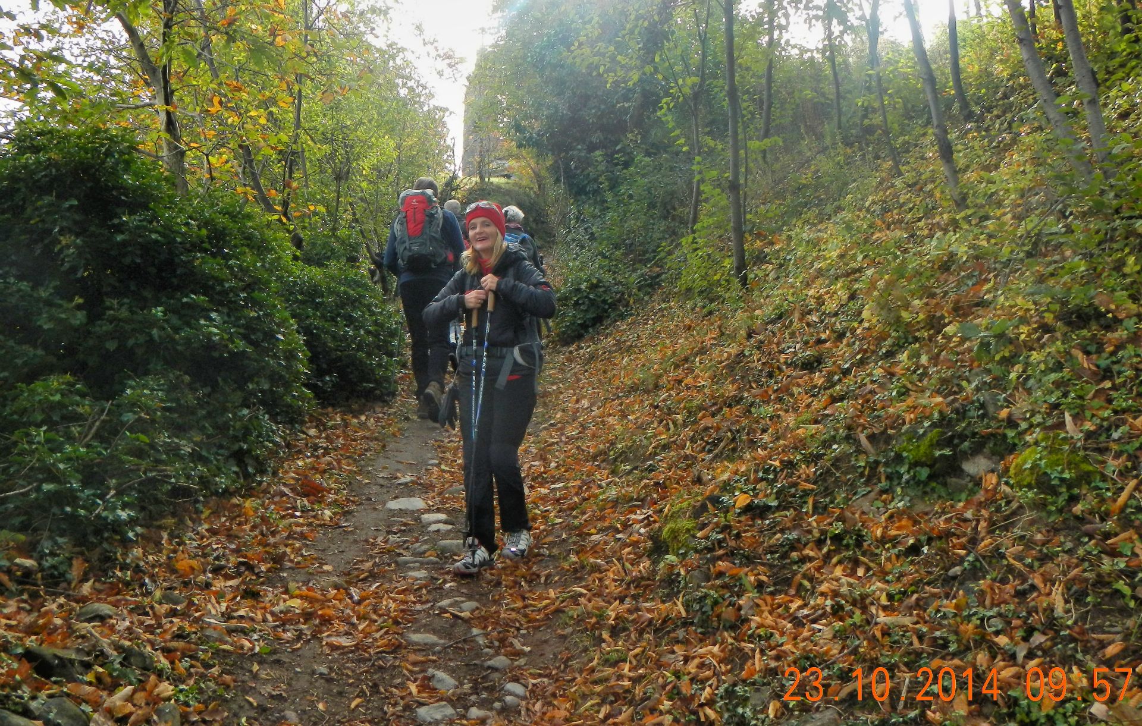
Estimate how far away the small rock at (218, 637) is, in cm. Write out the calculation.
Edges: (200, 633), (231, 639)
Actual size ≈ 16.7 cm
Apparent size = √((231 − 200)² + (639 − 633)²) = 32 px
Focal length ≈ 810 px
Depth = focal length × actual size / apparent size = 810 × 16.7 / 32 = 422.7 cm
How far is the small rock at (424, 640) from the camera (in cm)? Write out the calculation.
Edges: (405, 638), (447, 642)
Actual size ≈ 25.6 cm
Apparent size = √((447 − 405)² + (642 − 638)²) = 42 px
Depth = focal length × actual size / apparent size = 810 × 25.6 / 42 = 493.7 cm
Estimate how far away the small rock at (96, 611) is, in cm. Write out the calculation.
Edges: (76, 612), (117, 612)
Actual size ≈ 20.6 cm
Apparent size = 117 − 76 = 41 px
Depth = focal length × actual size / apparent size = 810 × 20.6 / 41 = 407.0 cm
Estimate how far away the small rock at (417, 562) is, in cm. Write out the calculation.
Edges: (395, 561), (440, 561)
Actual size ≈ 33.7 cm
Apparent size = 440 − 395 = 45 px
Depth = focal length × actual size / apparent size = 810 × 33.7 / 45 = 606.6 cm
